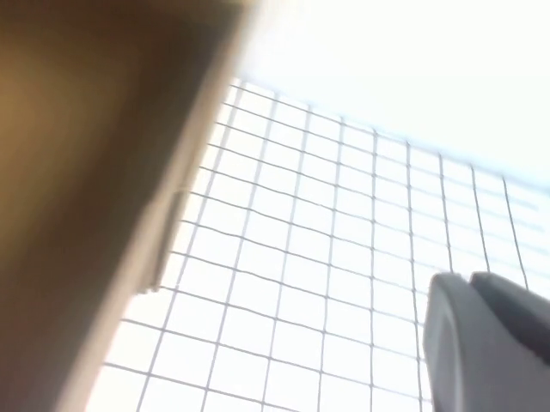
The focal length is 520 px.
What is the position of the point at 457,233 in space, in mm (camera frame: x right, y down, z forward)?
(229, 26, 631)

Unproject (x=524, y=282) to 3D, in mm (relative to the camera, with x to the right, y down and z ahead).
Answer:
(297, 83, 607)

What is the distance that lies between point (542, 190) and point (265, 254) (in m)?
0.45

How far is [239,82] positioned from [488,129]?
1.097ft

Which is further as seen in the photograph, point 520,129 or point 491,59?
point 520,129

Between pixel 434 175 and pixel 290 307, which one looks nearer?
pixel 290 307

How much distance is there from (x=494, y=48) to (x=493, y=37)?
14 millimetres

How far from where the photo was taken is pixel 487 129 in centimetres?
68.6

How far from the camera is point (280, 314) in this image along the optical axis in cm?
48.8

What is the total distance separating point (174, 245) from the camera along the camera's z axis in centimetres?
50.5

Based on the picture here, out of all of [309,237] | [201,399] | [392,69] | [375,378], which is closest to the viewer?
[201,399]

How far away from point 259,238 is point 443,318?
439 mm

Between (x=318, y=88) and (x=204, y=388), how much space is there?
1.380ft

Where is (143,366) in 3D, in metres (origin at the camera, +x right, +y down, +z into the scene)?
(-0.101, 0.126, 0.423)

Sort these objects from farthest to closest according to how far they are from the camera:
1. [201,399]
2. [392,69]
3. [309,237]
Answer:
[392,69] > [309,237] > [201,399]

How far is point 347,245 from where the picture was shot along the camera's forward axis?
568 millimetres

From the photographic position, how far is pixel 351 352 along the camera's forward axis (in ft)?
1.58

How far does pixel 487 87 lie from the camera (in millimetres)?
642

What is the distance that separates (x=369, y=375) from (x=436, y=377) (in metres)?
0.39

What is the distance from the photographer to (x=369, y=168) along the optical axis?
664 mm

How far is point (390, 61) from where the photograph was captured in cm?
63.9

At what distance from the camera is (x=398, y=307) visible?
53.2 cm

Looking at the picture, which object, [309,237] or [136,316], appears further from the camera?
[309,237]
